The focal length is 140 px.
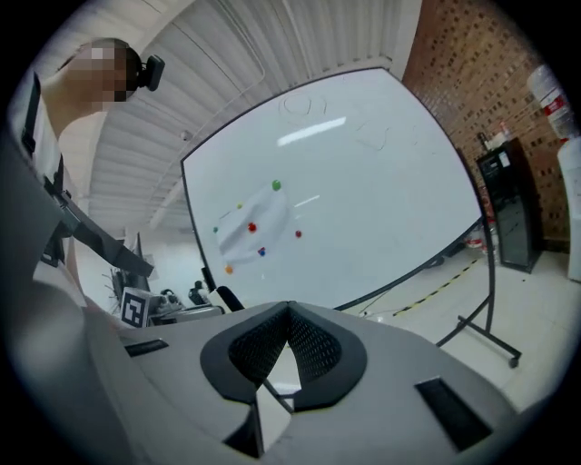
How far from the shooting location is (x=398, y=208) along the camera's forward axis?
0.372 meters

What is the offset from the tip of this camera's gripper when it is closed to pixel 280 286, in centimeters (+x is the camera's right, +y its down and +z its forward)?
(-2.2, 13.9, 33.8)

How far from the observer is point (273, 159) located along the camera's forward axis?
18.69 inches

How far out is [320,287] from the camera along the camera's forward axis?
0.417 m

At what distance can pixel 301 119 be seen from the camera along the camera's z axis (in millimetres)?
459

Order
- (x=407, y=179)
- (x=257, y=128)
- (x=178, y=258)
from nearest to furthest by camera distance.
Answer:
(x=407, y=179), (x=257, y=128), (x=178, y=258)

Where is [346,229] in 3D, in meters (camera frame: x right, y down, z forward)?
(0.181, -0.003, 0.409)

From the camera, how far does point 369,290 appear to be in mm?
382

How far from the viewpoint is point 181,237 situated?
3499 millimetres

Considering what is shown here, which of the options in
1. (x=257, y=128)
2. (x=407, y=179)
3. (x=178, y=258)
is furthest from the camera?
(x=178, y=258)

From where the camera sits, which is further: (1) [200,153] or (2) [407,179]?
(1) [200,153]

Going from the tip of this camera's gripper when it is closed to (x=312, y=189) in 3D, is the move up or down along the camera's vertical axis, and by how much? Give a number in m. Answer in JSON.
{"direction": "up", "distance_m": 0.189}

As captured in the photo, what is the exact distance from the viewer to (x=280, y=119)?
1.577 feet

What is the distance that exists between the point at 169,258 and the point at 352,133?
14.277 feet

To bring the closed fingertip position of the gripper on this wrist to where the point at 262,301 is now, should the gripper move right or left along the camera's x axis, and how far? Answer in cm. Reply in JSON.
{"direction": "left", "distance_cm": 8.6}

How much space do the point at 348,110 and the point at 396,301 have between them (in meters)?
1.958

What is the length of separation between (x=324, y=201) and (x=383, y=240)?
0.229m

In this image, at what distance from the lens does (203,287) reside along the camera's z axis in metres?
3.047

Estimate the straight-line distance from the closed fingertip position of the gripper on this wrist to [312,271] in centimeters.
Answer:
33.9

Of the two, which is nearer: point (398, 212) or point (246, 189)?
point (398, 212)

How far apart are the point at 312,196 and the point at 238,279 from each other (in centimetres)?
40.0

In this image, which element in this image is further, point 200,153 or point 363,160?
point 200,153

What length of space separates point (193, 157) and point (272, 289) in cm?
74.3

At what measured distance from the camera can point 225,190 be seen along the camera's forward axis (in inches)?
20.17

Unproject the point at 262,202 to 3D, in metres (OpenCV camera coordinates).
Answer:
(-0.092, -0.100, 0.473)

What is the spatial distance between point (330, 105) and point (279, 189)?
427mm

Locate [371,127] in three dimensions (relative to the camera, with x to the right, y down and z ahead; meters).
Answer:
(0.314, -0.389, 0.396)
